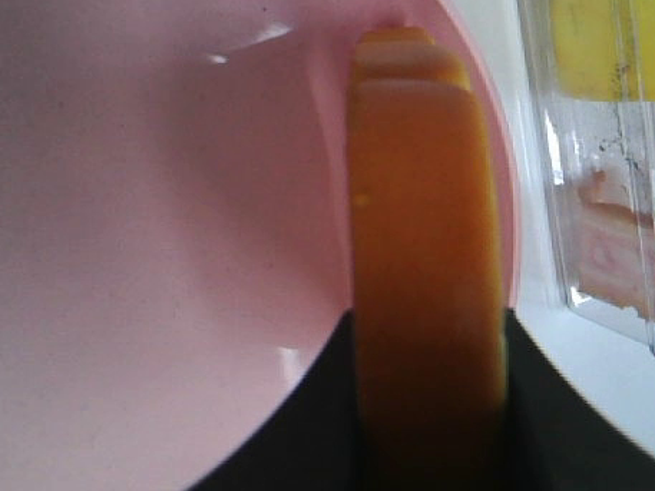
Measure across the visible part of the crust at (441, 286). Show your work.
Real span ≈ 1.7 cm
Edges: (354, 291), (501, 284)
Span in the image = √((501 − 354)² + (291 − 284)²) = 147 px
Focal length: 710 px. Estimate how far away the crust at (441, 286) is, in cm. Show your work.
Depth = focal length × real span / span in the image = 710 × 1.7 / 147 = 8.2 cm
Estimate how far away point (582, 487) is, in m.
0.07
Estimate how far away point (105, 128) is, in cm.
17.3
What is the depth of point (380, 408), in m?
0.08
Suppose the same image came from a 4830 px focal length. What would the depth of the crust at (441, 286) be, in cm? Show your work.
Depth = focal length × real span / span in the image = 4830 × 1.7 / 147 = 55.9 cm
